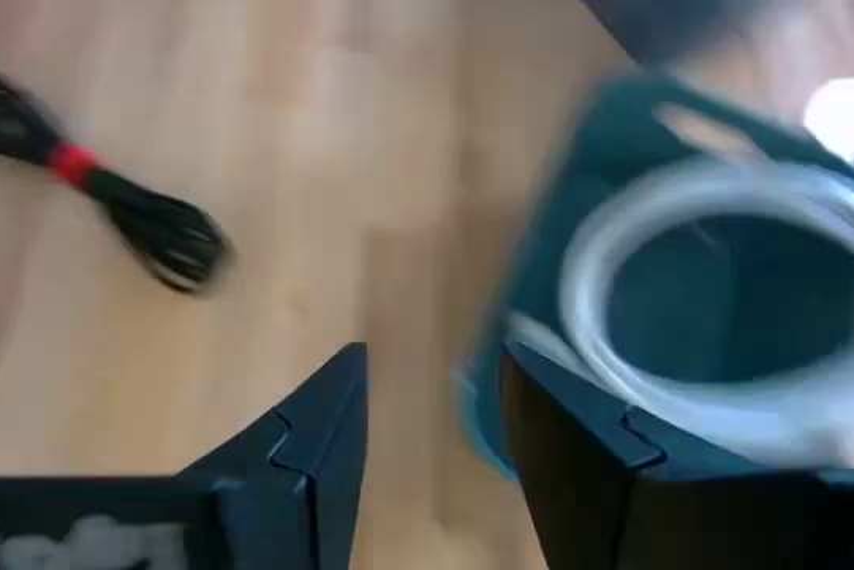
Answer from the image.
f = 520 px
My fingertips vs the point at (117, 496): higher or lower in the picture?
higher
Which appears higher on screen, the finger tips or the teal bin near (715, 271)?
the teal bin near (715, 271)
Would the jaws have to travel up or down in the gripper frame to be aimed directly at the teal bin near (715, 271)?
down
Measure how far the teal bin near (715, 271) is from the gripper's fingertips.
25.2 centimeters
